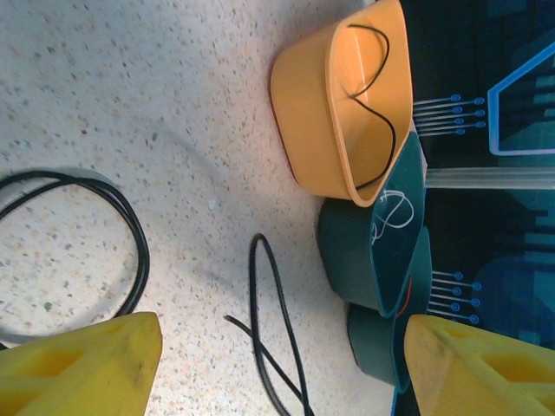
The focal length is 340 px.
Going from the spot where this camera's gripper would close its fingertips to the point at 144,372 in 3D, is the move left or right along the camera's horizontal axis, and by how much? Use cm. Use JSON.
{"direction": "left", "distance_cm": 3.5}

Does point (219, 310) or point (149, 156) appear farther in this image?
point (219, 310)

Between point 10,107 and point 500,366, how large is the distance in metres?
0.192

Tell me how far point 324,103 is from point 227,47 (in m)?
0.083

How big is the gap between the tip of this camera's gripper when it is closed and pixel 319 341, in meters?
0.330

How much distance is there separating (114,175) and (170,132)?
0.047 m

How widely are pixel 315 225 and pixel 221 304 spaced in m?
0.155

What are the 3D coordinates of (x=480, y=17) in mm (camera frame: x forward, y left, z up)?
(498, -304, 283)

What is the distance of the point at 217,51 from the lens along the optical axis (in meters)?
0.241

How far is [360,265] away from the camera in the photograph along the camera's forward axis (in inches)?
13.72

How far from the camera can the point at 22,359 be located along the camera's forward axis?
0.216 feet

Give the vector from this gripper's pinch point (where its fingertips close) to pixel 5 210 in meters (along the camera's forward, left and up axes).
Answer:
(0.047, 0.115, 0.033)

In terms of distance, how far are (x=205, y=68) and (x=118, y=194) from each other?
0.111 m

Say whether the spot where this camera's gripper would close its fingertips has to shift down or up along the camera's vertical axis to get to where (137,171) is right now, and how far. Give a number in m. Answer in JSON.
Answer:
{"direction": "up", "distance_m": 0.055}

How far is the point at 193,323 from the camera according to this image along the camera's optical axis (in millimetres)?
233

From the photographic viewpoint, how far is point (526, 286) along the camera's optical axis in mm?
710

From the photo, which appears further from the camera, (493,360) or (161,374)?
(161,374)

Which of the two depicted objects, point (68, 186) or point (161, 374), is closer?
point (68, 186)

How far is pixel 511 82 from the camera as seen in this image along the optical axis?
0.587 meters

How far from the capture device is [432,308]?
78.3 centimetres

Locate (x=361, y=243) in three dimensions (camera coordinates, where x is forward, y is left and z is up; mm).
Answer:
(335, -83, -35)

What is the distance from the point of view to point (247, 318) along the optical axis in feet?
0.928

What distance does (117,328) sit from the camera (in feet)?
0.260

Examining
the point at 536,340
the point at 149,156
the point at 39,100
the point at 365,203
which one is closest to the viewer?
the point at 39,100

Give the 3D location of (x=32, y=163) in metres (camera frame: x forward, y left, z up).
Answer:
(0.150, 0.110, 0.020)

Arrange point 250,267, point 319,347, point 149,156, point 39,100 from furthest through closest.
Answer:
1. point 319,347
2. point 250,267
3. point 149,156
4. point 39,100

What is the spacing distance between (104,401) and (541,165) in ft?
3.115
